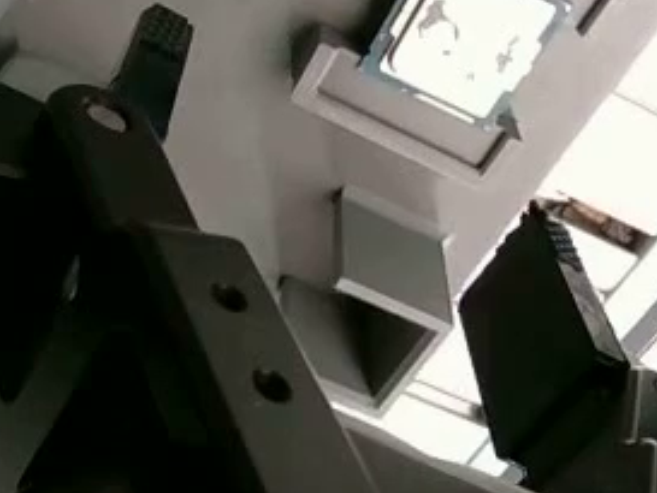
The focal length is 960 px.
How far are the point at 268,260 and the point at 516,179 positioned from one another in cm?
7.4

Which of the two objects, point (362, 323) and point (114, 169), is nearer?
point (114, 169)

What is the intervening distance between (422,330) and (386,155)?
49 mm

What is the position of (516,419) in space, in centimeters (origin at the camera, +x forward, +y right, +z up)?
(14.1, 2.7, -2.5)

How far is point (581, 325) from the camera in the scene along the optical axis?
0.137 m

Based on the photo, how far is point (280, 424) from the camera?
7.9 centimetres

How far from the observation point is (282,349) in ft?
0.288

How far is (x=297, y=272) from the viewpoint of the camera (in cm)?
28.2

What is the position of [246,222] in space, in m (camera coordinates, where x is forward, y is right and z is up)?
(0.272, -0.023, 0.007)

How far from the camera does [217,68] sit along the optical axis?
0.245m

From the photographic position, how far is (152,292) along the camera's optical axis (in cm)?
8.8

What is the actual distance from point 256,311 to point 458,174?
16.4 centimetres

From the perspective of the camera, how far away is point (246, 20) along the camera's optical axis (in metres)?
0.238

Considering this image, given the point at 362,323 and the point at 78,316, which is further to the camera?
the point at 362,323

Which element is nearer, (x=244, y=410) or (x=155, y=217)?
(x=244, y=410)

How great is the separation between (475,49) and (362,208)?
60mm

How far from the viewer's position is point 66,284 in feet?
0.340

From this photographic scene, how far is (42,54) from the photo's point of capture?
0.243 m

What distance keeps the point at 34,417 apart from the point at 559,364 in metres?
0.073

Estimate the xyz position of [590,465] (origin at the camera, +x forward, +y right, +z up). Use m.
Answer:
(0.117, 0.032, -0.027)

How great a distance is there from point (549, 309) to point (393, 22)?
0.103m

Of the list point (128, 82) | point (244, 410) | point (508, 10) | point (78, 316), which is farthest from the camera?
point (508, 10)

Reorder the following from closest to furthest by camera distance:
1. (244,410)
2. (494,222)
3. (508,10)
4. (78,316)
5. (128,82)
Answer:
(244,410) → (78,316) → (128,82) → (508,10) → (494,222)
